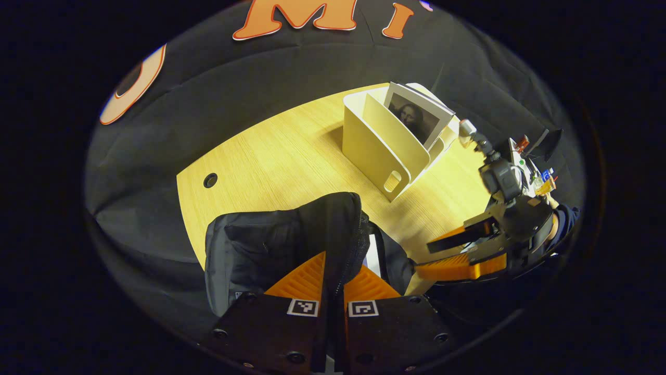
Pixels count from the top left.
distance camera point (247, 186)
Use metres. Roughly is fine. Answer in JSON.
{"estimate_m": 0.42}
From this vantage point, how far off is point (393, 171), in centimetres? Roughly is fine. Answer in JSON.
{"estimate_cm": 34}
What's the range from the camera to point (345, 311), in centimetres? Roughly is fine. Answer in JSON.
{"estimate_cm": 6}
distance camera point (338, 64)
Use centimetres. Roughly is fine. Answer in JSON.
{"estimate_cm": 44}
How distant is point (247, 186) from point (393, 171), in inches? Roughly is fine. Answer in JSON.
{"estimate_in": 15}
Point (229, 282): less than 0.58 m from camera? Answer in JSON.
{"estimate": true}
